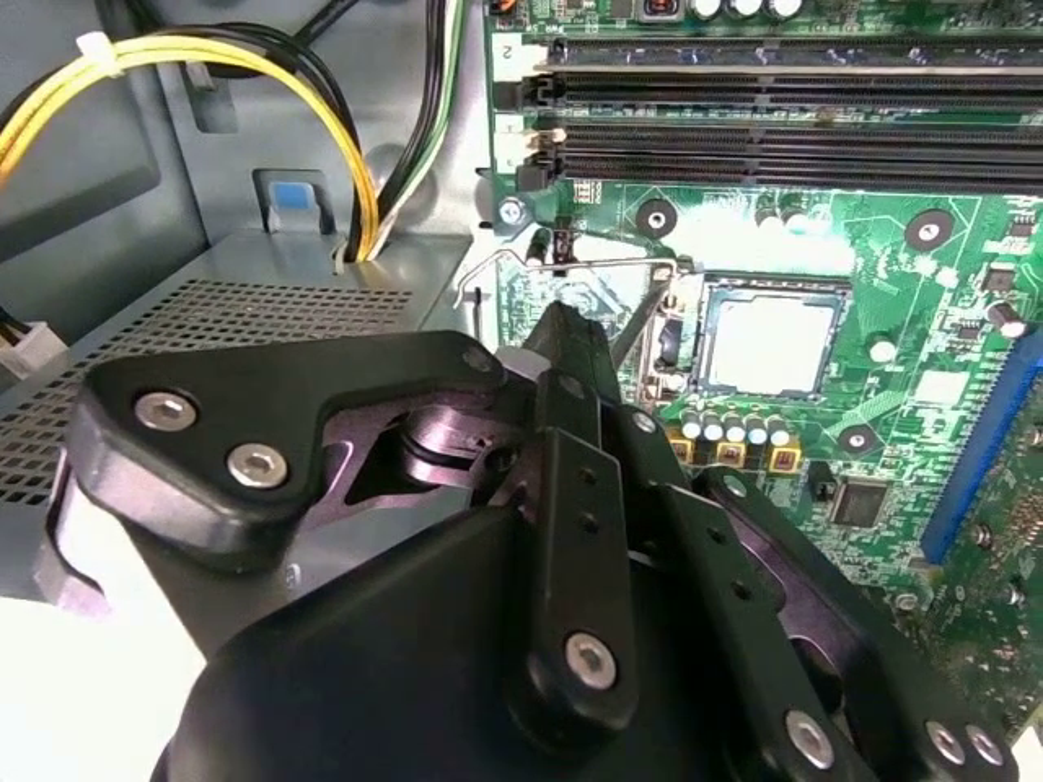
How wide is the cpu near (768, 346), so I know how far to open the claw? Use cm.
About 3.9 cm, judging by the image.
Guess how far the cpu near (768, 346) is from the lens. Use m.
Estimated at 0.202 m.
